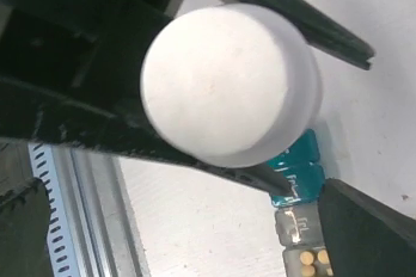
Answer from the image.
the cap seen at column 230, row 86 horizontal side vs hand: Right.
the containers seen at column 312, row 261 horizontal offset from tool tip: 3.5 inches right.
fingertips to the containers seen at column 312, row 261 along approach axis: 2.2 inches.
